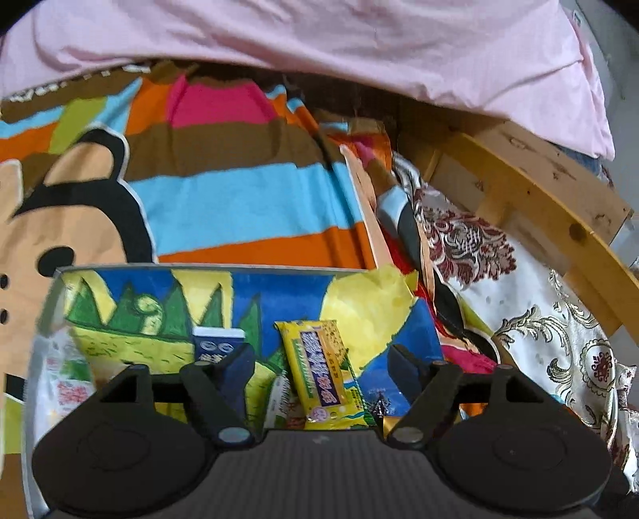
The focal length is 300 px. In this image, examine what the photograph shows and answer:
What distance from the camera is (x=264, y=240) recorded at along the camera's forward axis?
0.307 metres

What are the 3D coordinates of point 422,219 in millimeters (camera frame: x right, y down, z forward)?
(139, -79, 386)

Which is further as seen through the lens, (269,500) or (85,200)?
(85,200)

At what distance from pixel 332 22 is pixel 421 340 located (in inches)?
16.39

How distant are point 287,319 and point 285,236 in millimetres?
97

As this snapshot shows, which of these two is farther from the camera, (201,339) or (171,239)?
(171,239)

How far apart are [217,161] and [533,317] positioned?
39.3cm

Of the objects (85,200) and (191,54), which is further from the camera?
(191,54)

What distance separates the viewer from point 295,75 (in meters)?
0.434

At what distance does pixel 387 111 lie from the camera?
58.7cm

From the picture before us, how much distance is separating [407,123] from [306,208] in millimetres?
399

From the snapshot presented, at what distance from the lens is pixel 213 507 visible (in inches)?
1.45

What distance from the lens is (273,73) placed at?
1.251 ft

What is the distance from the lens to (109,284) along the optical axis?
216 millimetres

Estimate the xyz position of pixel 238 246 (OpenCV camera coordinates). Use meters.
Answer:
(-0.085, -0.032, 0.296)

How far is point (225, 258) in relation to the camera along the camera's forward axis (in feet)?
0.946

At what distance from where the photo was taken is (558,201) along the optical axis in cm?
31.2

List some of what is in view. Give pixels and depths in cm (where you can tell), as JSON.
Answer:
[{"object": "cartoon bear", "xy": [72, 208], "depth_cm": 21.4}, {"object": "box", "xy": [120, 266], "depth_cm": 21.6}, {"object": "floral brocade cloth", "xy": [539, 319], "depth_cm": 26.6}, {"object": "dark blue packet", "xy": [217, 343], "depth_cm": 23.3}, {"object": "white packet", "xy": [60, 383]}, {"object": "striped blanket", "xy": [239, 200], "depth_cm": 30.0}]
